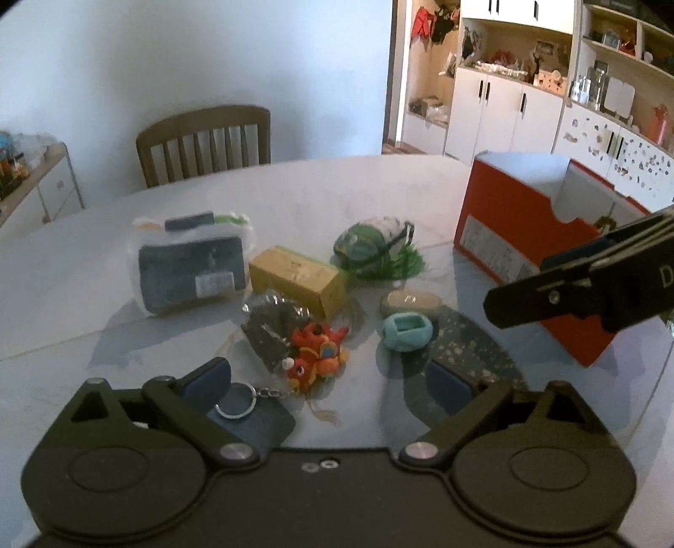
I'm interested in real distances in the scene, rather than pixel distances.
The spot at pixel (103, 186) lies at a distance from the spot at pixel (265, 384) of about 1023 mm.
In this image, the depth of the spot at pixel (421, 95) is roughly 2279 mm.
Seen from the camera, the spot at pixel (273, 106) lies at a depth of 924 mm.
Between the spot at pixel (103, 186) and the spot at pixel (265, 384), the one that lies farther from the camera is the spot at pixel (103, 186).
The Euclidean distance from the spot at pixel (273, 106) to the spot at pixel (513, 231) measures 951 mm.
The estimated depth of the spot at pixel (157, 160) from the camera is 789 mm.
